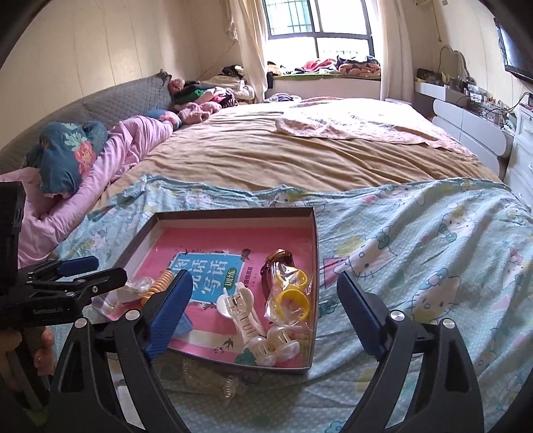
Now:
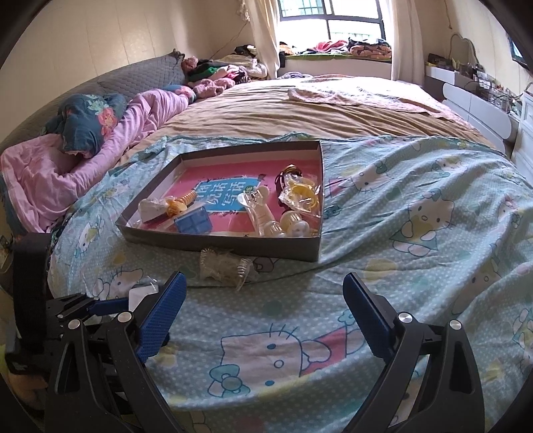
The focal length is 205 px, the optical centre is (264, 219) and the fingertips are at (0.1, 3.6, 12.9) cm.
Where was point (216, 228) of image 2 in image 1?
[196, 327]
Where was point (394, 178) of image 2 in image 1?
[398, 255]
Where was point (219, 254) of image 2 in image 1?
[202, 367]
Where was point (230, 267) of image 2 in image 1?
[215, 381]
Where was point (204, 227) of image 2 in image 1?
[183, 330]
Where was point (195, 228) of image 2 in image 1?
[174, 331]
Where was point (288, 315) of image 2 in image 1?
[276, 426]
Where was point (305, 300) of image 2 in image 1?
[293, 414]
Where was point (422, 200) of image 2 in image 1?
[427, 290]
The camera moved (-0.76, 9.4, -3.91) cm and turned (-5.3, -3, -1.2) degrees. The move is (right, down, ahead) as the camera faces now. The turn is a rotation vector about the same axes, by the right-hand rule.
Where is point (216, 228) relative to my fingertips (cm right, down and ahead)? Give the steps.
Same point in image 1: (196, 327)
Lens distortion: too large to triangulate
Depth by eye ≈ 26.6 cm
Right of the camera ≈ -6.4 cm
Down from the camera ≈ 1.3 cm
From the fingertips = (right, down, depth) - fingertips = (-6.4, 1.3, 26.6) - (0.1, 3.6, 12.9) = (-6.5, -2.3, 13.7) cm
Between the fingers? no
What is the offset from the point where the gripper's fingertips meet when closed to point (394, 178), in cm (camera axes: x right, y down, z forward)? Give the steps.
Same point in image 1: (398, 255)
Lens distortion: too large to triangulate
Depth by eye ≈ 26.2 cm
Right of the camera ≈ 19.8 cm
Down from the camera ≈ -6.2 cm
From the fingertips = (right, down, depth) - fingertips = (19.8, -6.2, 26.2) - (0.1, 3.6, 12.9) = (19.7, -9.8, 13.3) cm
Between the fingers? no
